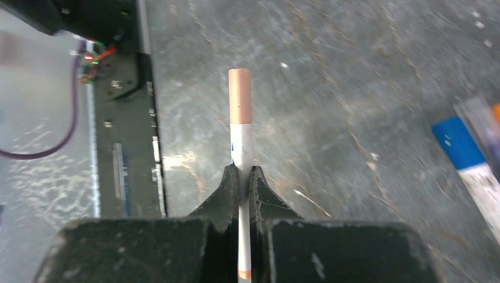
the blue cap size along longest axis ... 29 mm
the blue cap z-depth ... 152 mm
